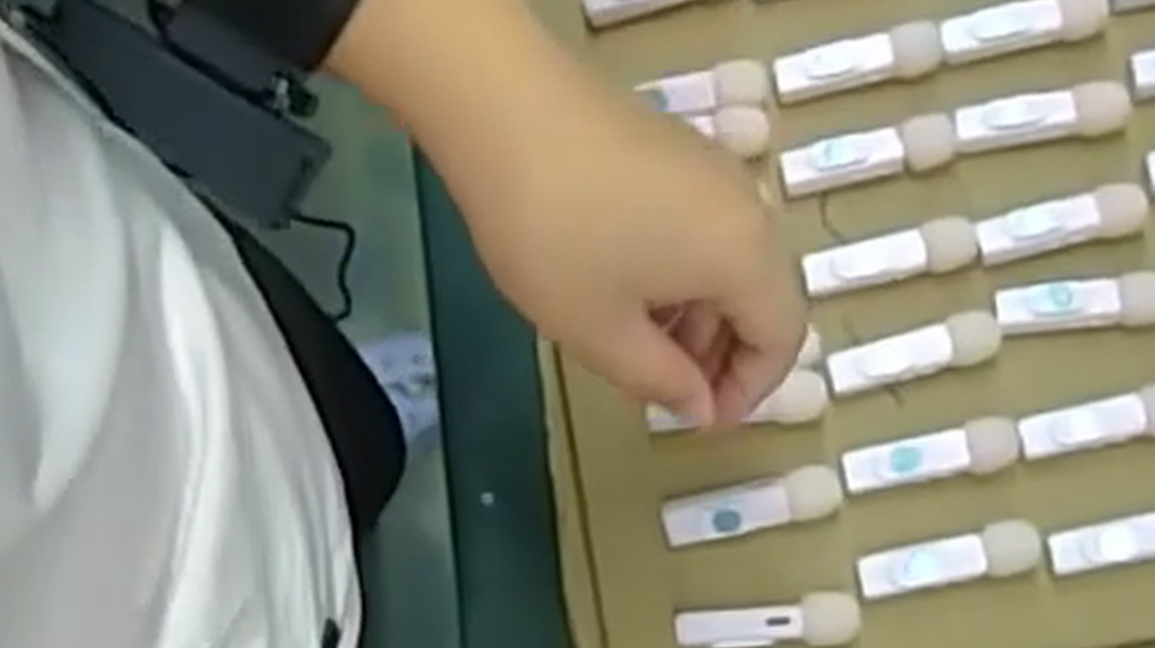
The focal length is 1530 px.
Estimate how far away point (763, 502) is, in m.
0.552
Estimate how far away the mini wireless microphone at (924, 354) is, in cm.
56.6
